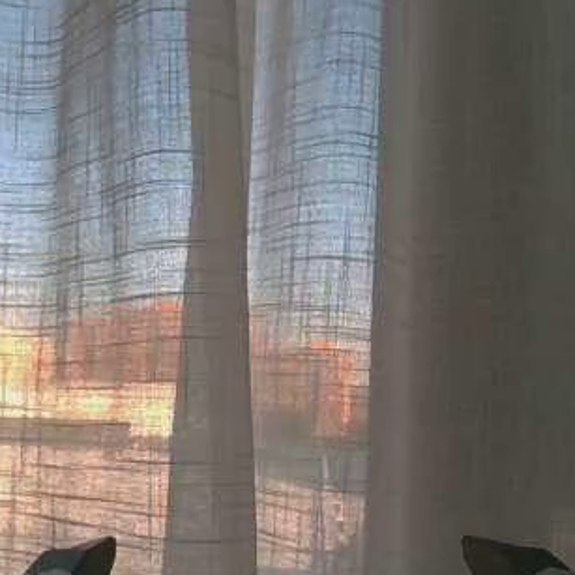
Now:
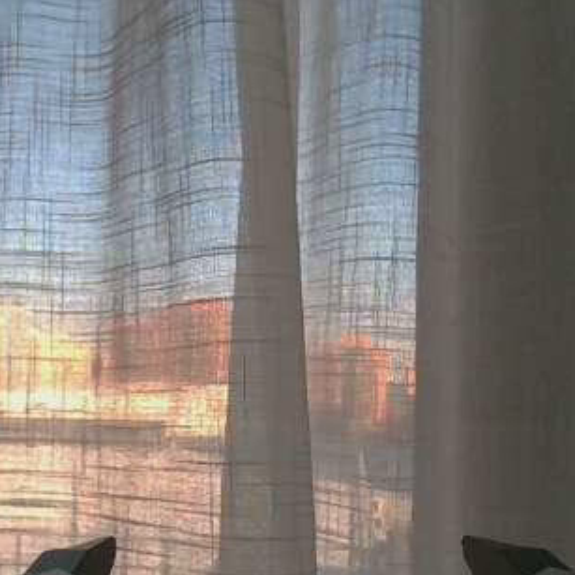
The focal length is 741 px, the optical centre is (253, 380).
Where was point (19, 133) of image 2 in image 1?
out of view
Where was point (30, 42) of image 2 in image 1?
out of view
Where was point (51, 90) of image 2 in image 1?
out of view
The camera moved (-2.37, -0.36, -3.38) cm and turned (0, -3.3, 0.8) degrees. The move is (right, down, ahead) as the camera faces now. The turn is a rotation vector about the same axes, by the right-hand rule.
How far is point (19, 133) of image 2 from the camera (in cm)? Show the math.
In image 1: out of view, so can't triangulate
Estimated depth ≈ 234.0 cm
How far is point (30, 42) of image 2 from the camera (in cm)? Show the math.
In image 1: out of view, so can't triangulate
Estimated depth ≈ 235.7 cm
